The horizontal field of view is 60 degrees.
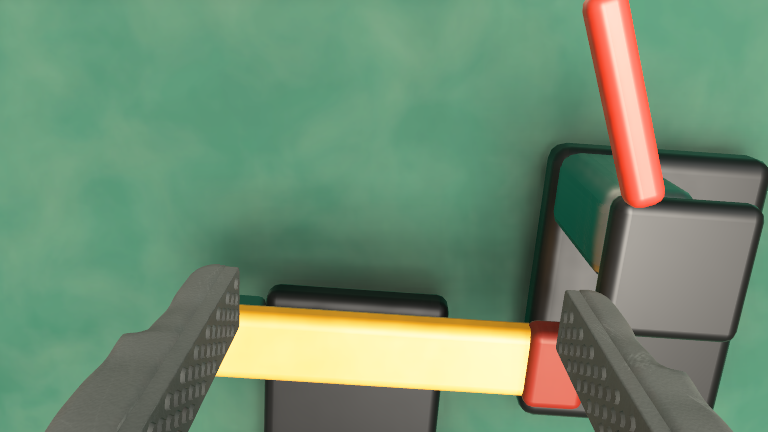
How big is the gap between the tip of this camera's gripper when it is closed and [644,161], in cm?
7.7

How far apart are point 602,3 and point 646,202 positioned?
5.5 cm

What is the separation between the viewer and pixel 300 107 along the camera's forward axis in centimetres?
31.6

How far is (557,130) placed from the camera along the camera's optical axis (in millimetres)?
317

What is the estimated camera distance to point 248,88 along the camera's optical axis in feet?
1.028

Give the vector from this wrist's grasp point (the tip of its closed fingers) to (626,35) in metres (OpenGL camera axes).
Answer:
(0.058, 0.069, -0.002)

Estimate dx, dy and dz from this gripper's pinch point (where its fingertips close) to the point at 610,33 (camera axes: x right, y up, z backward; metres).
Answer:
(0.054, 0.070, -0.002)

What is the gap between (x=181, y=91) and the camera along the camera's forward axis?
12.37 inches

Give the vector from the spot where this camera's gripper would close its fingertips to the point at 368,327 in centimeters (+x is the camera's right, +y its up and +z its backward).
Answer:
(-1.0, -2.1, -9.5)

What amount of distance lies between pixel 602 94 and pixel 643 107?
0.036ft

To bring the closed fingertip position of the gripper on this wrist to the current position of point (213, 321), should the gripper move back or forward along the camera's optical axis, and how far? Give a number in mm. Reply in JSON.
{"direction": "back", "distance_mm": 26}

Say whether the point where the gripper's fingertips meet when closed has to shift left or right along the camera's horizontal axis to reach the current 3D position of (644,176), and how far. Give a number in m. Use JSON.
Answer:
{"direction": "right", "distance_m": 0.067}

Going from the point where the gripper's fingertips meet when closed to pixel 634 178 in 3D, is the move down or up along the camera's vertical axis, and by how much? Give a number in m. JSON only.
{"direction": "up", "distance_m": 0.033}

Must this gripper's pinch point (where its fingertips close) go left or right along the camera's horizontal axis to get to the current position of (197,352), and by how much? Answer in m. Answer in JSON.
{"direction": "left", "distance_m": 0.040}

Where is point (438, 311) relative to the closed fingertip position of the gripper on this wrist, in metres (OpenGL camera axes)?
(0.022, -0.023, -0.152)

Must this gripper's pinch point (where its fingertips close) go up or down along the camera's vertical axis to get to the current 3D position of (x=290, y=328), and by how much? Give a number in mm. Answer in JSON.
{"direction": "down", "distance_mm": 21}

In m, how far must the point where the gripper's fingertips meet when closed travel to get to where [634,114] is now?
0.080

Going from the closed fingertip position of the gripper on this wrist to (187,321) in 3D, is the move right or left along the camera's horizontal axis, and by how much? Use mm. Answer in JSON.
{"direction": "left", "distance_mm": 44}

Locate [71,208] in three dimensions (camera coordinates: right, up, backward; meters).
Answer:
(-0.157, 0.004, -0.332)
